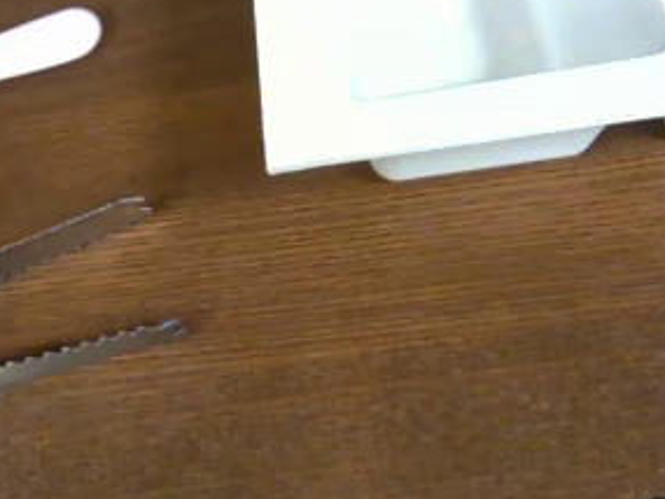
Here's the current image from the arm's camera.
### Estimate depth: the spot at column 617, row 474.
0.171 m

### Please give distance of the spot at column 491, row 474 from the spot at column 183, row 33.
0.168 m

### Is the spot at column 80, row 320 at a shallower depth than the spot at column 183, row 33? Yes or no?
yes

